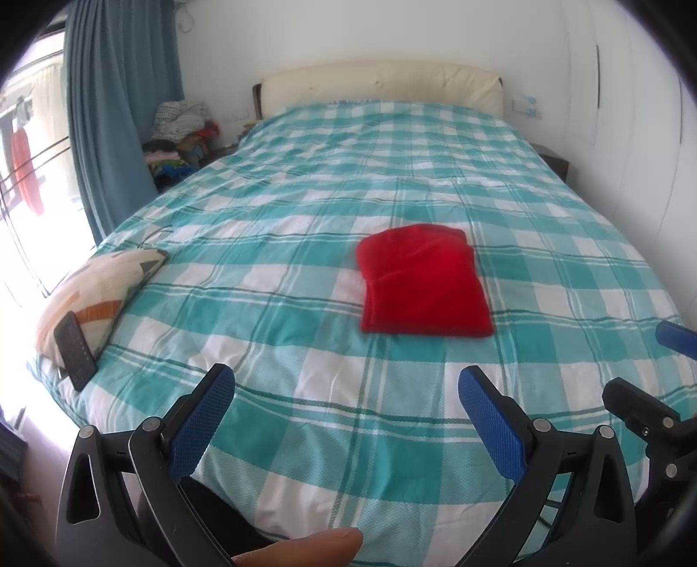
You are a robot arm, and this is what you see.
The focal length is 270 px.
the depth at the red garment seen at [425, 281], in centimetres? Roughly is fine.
38 centimetres
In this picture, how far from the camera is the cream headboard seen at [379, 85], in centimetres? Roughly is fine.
129 centimetres
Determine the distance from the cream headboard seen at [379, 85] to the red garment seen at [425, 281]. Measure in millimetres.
1536 millimetres
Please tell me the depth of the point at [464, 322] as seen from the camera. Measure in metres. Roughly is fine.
0.33 metres
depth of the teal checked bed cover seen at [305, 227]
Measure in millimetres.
567 millimetres
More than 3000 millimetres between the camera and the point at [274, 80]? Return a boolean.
false
